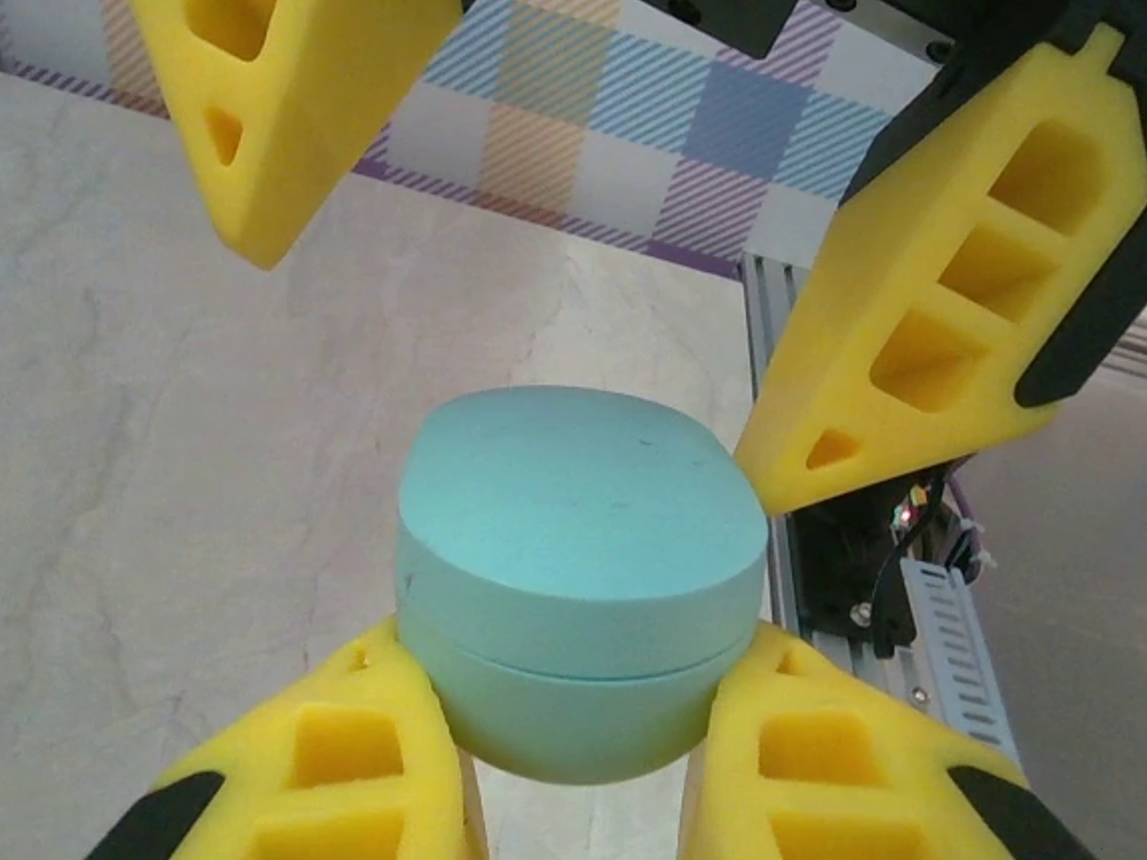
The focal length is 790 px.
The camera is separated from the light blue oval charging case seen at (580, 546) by 2.8 in.
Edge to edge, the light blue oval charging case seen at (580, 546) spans 1.4 in.
